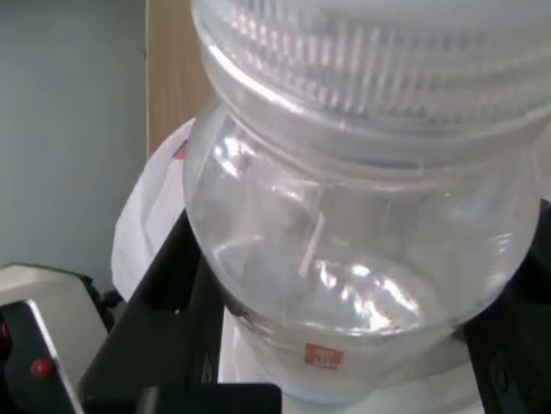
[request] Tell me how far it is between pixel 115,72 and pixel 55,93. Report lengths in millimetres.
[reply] 166
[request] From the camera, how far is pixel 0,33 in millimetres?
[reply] 1257
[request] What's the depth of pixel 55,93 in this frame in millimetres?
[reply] 1163
